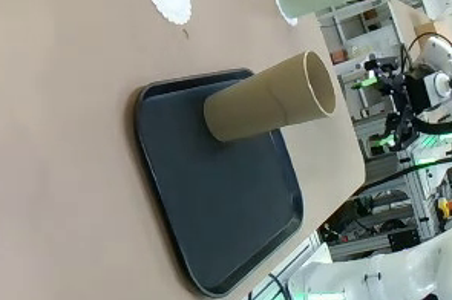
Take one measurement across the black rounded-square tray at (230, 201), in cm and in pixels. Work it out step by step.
Real span ≈ 26.2 cm
Edge pixels: (189, 78), (252, 267)
Span in the image = √((252 − 189)² + (267 − 78)²) = 199 px
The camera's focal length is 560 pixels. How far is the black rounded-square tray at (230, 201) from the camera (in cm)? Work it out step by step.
Depth = focal length × real span / span in the image = 560 × 26.2 / 199 = 73.7 cm
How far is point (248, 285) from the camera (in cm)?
71.6
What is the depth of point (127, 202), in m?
0.568
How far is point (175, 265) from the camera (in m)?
0.612
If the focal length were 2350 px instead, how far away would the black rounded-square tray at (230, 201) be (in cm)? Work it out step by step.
Depth = focal length × real span / span in the image = 2350 × 26.2 / 199 = 309.4 cm
